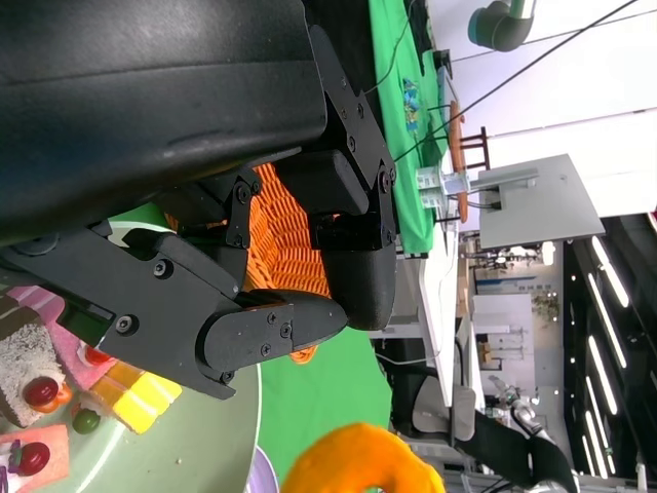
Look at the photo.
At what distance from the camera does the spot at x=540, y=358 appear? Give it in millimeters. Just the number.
4826

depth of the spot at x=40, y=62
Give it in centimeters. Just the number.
5.0

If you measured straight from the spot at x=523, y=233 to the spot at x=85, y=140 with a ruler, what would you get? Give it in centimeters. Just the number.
135.9

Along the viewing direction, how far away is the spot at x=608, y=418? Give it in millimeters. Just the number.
4731

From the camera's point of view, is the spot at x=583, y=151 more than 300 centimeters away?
no

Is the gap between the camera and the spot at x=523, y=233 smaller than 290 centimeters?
yes

